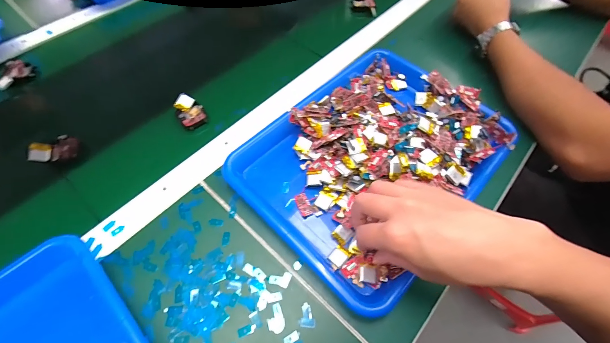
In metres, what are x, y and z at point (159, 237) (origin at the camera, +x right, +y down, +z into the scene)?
(-0.168, 0.076, 0.323)

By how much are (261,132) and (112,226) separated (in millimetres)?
209

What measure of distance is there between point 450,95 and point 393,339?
324mm

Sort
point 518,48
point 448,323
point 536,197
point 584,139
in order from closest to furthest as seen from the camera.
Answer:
point 584,139
point 518,48
point 536,197
point 448,323

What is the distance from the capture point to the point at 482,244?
8.34 inches

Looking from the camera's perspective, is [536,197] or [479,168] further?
[536,197]

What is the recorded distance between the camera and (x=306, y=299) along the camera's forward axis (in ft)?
0.97

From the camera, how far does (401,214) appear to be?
0.24 m

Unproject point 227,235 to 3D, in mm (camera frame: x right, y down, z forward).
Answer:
(-91, 74, 327)

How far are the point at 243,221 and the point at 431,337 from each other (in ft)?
3.30

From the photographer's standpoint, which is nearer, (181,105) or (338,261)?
(338,261)

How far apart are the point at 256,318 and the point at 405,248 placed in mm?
167

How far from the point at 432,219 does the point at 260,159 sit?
222 millimetres

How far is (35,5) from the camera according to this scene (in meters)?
0.63

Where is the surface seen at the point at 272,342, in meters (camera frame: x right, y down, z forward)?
(-0.032, 0.169, 0.276)

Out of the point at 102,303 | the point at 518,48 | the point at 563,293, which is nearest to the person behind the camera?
the point at 563,293

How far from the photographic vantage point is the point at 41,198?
0.36 meters

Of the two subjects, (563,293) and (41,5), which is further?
(41,5)

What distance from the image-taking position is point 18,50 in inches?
18.99

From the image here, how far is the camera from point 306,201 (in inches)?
13.47

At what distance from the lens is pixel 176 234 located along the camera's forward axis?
325mm

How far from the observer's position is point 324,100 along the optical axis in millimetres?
403

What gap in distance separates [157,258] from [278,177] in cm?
16.6
